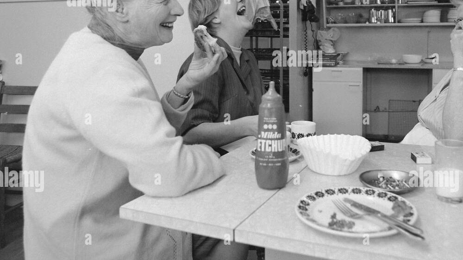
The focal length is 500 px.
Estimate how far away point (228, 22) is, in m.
2.03
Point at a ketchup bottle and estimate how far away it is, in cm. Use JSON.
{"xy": [271, 142], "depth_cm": 110.7}
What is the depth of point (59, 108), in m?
1.11
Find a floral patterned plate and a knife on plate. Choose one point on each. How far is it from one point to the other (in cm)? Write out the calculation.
Floral patterned plate: at (351, 227), depth ~ 94.1 cm
Knife on plate: at (387, 219), depth ~ 92.6 cm
Gap across the image ~ 6.9 cm
Depth gap = 94.1 - 92.6 = 1.5 cm
Distance = sqrt(gap across the image**2 + depth gap**2) = sqrt(6.9**2 + 1.5**2) = 7.1 cm
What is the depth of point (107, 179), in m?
1.16
